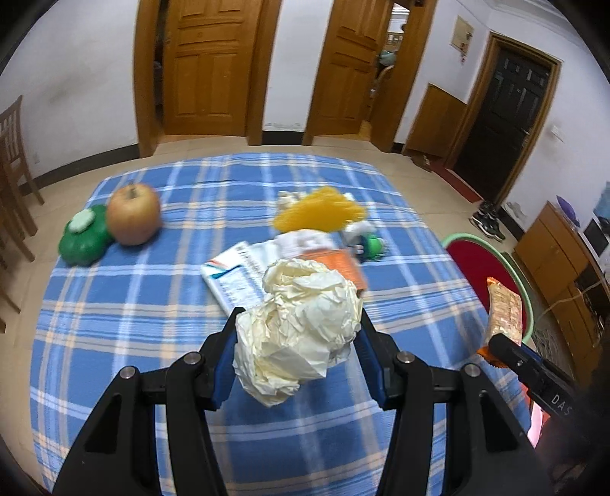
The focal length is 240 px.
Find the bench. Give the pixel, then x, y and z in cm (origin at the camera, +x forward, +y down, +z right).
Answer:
(114, 343), at (14.4, 8.0, -16.4)

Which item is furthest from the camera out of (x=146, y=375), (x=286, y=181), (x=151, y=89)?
(x=151, y=89)

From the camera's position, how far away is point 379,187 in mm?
396

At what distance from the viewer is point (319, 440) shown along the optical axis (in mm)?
132

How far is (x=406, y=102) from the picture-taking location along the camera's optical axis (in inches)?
69.34

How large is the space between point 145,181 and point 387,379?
397 mm

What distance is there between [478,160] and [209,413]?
3.110 metres

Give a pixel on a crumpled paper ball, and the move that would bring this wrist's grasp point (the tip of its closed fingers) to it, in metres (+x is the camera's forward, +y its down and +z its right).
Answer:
(300, 332), offset (-0.047, -0.005, 0.000)

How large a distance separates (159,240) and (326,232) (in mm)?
187

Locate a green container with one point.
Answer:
(84,240)

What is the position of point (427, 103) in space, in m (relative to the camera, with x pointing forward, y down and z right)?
(1.774, -1.506, 1.267)

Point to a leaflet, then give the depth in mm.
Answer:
[232,278], 193 mm

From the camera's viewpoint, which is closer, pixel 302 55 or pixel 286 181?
pixel 286 181

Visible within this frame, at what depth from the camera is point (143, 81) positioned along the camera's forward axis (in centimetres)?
100.6

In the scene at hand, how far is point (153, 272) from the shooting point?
0.203 metres

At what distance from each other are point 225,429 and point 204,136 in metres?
2.123

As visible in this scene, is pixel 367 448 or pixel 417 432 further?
pixel 367 448

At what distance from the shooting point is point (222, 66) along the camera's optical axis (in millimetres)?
1329

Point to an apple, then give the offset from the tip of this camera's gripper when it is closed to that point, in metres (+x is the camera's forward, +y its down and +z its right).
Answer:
(133, 217), offset (0.059, -0.069, -0.169)

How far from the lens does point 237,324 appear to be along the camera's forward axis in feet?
0.309

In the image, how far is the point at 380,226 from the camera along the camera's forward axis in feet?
1.049

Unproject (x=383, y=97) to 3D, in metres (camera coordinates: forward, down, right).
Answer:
(1.948, -1.611, 0.849)
